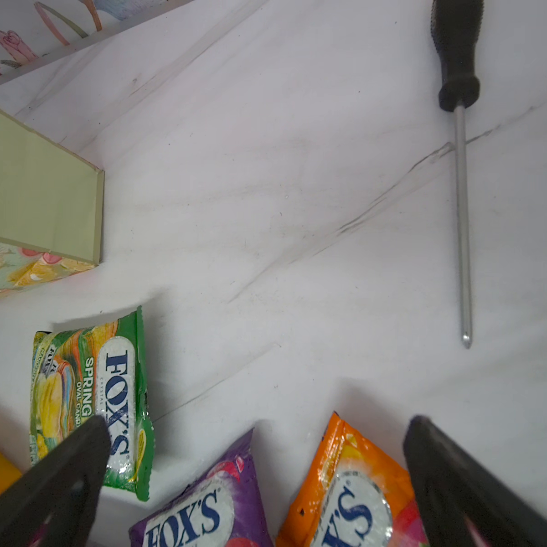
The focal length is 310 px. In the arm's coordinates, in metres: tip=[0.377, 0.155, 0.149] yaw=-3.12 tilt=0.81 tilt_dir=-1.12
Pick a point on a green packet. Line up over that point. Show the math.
Green packet: at (88, 363)
Where the gripper would land: (327, 382)
Offset right in the image ≈ -0.204 m
Offset up in the image ≈ 0.009 m
Image right, in the arm's axes = (cos(yaw), sin(yaw)) = (cos(-3.12), sin(-3.12)) = (-1.000, -0.022)
Image up, in the arm's axes = (-sin(yaw), cos(yaw)) = (0.022, -1.000)
Move = offset right × image right + offset up × image up = -0.204 × (-1.000, -0.022) + 0.009 × (0.022, -1.000) = (0.204, -0.005) m
New position = tip + move = (0.377, 0.155) + (0.204, -0.005) = (0.581, 0.150) m
Length of the move = √(0.204² + (-0.005)²) = 0.204 m
Lined up before the move (within 0.02 m)? 0.204 ≥ 0.02, so no
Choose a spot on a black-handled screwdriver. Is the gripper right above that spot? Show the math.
Black-handled screwdriver: at (455, 18)
Where the gripper would land: (327, 382)
Offset right in the image ≈ 0.104 m
Offset up in the image ≈ 0.222 m
Image right, in the arm's axes = (cos(yaw), sin(yaw)) = (cos(-3.12), sin(-3.12)) = (-1.000, -0.022)
Image up, in the arm's axes = (-sin(yaw), cos(yaw)) = (0.022, -1.000)
Move = offset right × image right + offset up × image up = 0.104 × (-1.000, -0.022) + 0.222 × (0.022, -1.000) = (-0.099, -0.224) m
New position = tip + move = (0.377, 0.155) + (-0.099, -0.224) = (0.278, -0.069) m
Length of the move = √((-0.099)² + (-0.224)²) = 0.245 m
Lined up (within 0.02 m)? 0.245 ≥ 0.02, so no
